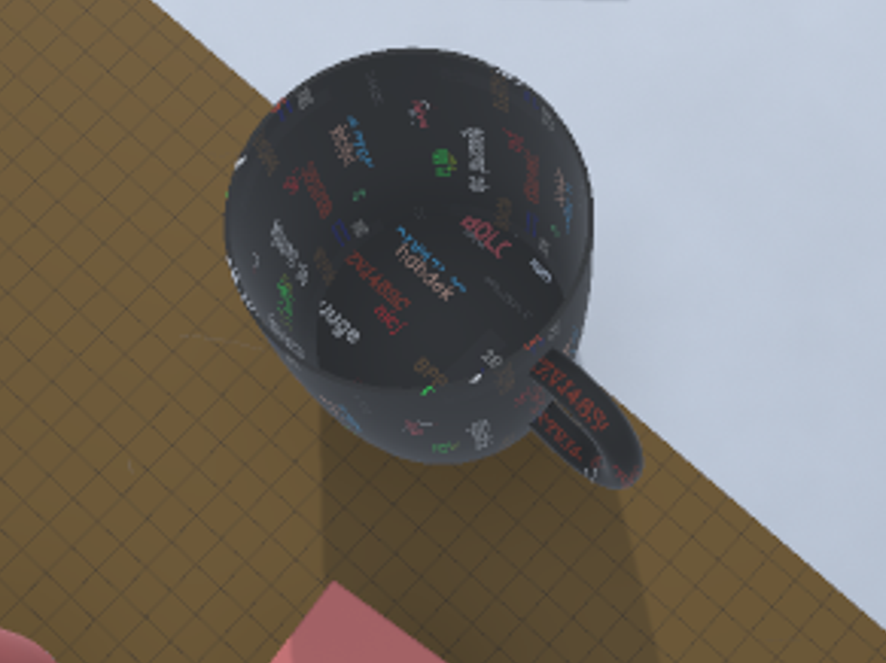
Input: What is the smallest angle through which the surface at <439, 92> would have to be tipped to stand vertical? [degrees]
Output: 1°
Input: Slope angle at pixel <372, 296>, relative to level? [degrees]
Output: 0°
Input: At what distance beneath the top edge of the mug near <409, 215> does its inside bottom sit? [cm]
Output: 9.5 centimeters
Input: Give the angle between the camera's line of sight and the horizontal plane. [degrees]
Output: 72°
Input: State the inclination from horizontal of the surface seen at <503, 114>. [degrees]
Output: 89°
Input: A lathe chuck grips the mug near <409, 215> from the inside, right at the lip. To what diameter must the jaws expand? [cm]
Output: 8.4 centimeters
